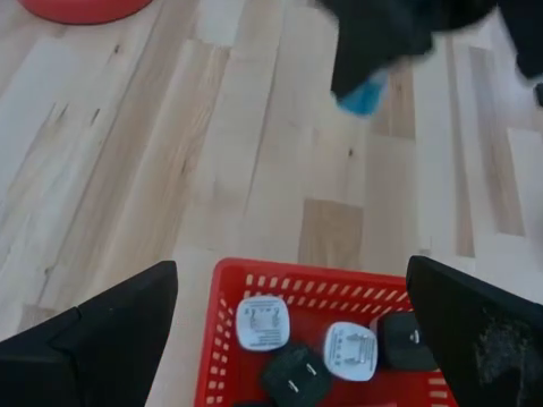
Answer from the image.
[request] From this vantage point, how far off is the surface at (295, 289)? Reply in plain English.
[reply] Relative to the camera, the surface at (295, 289) sits at a depth of 21.6 cm.
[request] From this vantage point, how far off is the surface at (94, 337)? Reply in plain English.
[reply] Relative to the camera, the surface at (94, 337) sits at a depth of 6.2 cm.
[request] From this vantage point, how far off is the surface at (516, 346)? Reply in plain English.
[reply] Relative to the camera, the surface at (516, 346) sits at a depth of 6.8 cm.
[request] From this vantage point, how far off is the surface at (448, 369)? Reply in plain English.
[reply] Relative to the camera, the surface at (448, 369) sits at a depth of 8.8 cm.
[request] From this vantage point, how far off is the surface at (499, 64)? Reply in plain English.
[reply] Relative to the camera, the surface at (499, 64) sits at a depth of 38.1 cm.
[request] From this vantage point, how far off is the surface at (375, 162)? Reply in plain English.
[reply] Relative to the camera, the surface at (375, 162) sits at a depth of 30.9 cm.
